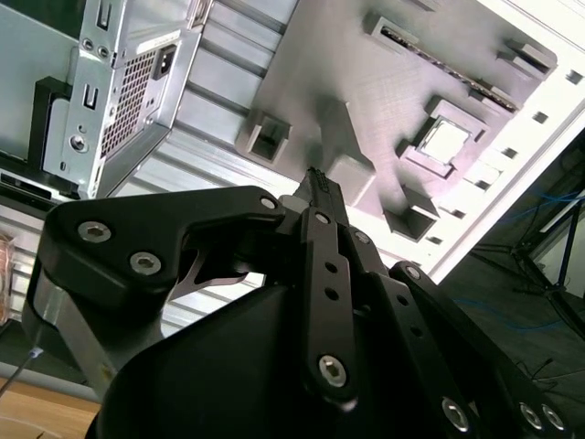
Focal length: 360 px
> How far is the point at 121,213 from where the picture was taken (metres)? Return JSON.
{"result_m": 0.085}
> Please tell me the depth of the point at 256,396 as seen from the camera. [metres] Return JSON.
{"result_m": 0.062}
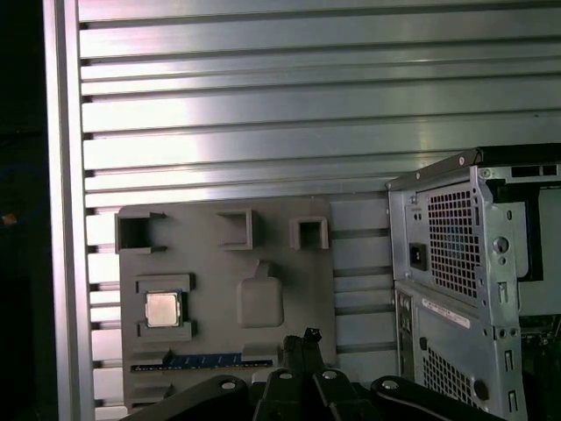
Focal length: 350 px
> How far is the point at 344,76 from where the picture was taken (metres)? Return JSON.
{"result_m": 0.369}
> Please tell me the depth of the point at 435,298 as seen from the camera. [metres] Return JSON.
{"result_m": 0.268}
